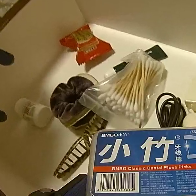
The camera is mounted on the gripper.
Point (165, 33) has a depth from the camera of 289 millimetres.
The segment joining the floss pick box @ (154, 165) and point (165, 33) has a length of 210 millimetres.
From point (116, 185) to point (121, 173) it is 8 millimetres.
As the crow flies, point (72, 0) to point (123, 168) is 288 millimetres.
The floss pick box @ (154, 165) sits 124 millimetres from the camera.
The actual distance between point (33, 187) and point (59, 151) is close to 54 millimetres.
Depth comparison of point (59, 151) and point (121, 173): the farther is point (59, 151).
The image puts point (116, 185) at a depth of 121 millimetres.
